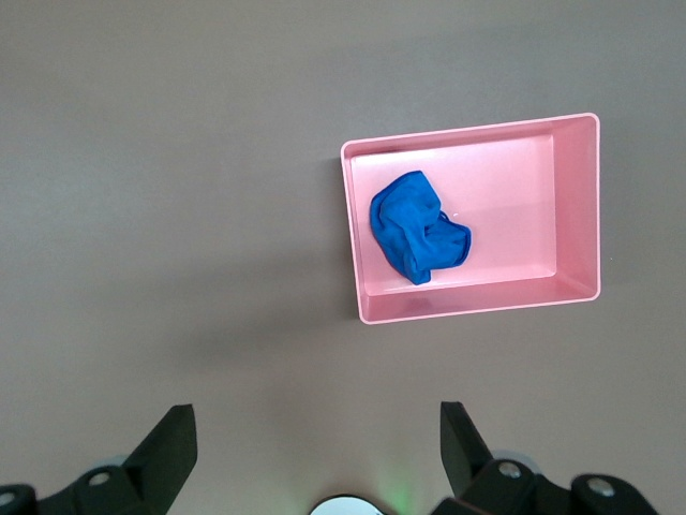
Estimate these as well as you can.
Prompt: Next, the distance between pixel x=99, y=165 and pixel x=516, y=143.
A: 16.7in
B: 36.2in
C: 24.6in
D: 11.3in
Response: C

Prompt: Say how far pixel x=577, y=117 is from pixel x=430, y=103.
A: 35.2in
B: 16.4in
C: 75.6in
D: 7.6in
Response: D

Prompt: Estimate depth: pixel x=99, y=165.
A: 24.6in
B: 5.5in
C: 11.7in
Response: A

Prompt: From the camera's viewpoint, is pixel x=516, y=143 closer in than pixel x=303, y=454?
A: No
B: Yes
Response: B

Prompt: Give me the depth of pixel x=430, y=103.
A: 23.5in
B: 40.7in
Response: A

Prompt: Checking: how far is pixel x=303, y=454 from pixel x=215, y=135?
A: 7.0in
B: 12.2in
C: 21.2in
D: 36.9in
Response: C

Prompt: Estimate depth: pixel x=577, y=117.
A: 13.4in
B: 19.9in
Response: B

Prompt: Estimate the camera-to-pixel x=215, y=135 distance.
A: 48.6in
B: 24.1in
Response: B

